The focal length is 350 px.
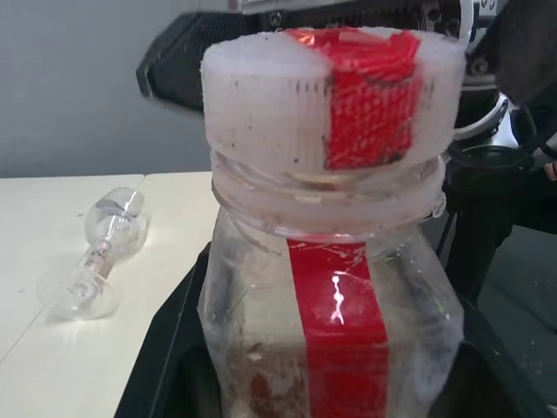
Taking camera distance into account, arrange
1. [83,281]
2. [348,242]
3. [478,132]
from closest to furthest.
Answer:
[348,242], [478,132], [83,281]

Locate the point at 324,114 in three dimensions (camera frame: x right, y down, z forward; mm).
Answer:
(8, -18, 63)

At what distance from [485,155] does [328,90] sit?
10.31 inches

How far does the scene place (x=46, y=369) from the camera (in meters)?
0.296

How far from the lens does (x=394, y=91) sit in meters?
0.063

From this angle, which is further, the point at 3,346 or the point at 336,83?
the point at 3,346

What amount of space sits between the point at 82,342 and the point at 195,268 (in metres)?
0.318

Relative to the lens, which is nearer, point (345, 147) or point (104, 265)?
point (345, 147)

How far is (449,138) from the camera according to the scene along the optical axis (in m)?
0.069

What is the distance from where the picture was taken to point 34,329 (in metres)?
0.333

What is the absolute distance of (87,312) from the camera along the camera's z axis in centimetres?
34.7

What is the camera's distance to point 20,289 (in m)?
0.378

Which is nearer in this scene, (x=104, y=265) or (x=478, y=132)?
(x=478, y=132)

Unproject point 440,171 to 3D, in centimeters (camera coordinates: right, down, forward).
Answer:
(3.2, -0.8, 6.7)

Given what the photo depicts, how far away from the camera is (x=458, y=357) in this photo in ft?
0.203

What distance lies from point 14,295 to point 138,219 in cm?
15.7

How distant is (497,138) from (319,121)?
0.262 meters

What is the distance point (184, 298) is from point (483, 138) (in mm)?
276

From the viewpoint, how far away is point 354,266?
6.2 centimetres

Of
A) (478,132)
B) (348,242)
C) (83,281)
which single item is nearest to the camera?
(348,242)

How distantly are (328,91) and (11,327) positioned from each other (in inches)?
16.31

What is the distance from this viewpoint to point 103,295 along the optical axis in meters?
0.362

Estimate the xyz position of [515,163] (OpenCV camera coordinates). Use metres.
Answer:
(0.184, -0.037, 0.267)
